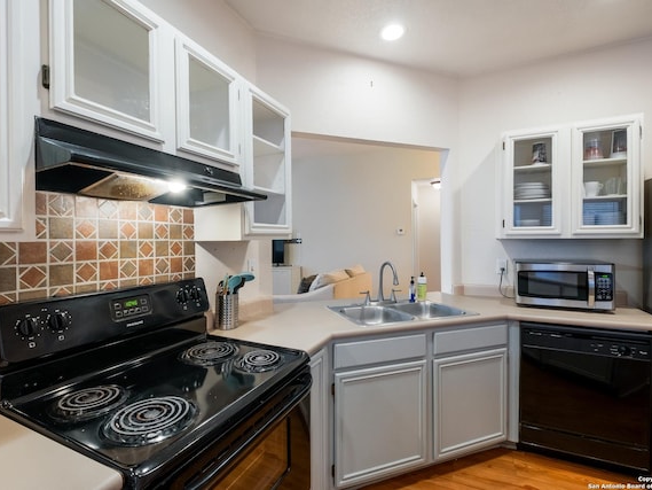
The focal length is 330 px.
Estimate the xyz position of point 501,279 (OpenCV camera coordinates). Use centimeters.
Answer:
(141, 28, 264)

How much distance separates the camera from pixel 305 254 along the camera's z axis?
5954mm

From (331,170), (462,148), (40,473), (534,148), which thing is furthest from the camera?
(331,170)

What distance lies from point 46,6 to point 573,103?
120 inches

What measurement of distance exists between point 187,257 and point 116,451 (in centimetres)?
101

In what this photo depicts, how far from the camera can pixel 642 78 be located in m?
2.28

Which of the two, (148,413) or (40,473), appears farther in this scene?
(148,413)

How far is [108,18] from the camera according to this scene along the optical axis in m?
0.99

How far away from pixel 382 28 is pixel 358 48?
0.26 m

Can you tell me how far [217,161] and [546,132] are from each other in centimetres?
218

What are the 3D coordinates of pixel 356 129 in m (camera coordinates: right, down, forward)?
(0.23, -0.86, 2.42)

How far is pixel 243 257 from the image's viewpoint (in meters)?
1.92

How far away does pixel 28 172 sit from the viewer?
741 millimetres

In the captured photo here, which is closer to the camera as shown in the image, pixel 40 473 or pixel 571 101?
pixel 40 473

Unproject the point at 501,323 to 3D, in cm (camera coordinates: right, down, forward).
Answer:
(106, 47, 200)

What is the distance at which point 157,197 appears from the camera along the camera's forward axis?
1383 mm

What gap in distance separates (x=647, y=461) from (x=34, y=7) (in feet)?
10.3

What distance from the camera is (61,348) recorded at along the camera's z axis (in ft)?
3.17

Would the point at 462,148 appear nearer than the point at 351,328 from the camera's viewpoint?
No

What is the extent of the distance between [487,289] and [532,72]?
173 cm

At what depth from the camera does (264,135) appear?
5.89 feet

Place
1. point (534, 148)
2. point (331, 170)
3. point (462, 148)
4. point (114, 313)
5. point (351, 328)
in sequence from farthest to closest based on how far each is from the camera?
point (331, 170) → point (462, 148) → point (534, 148) → point (351, 328) → point (114, 313)

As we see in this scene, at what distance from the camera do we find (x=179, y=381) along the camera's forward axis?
3.50 feet
